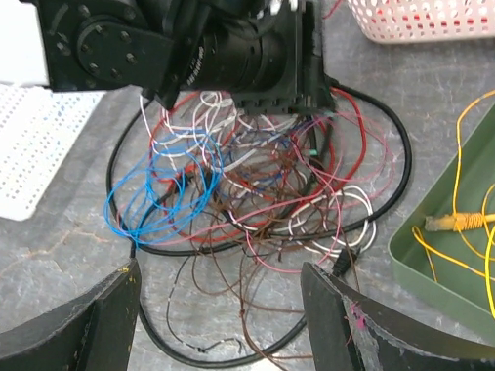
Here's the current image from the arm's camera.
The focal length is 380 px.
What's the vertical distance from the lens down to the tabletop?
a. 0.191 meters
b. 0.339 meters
b

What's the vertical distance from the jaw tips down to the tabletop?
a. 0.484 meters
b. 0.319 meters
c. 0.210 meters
c

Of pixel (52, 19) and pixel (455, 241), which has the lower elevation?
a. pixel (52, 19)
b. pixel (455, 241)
b

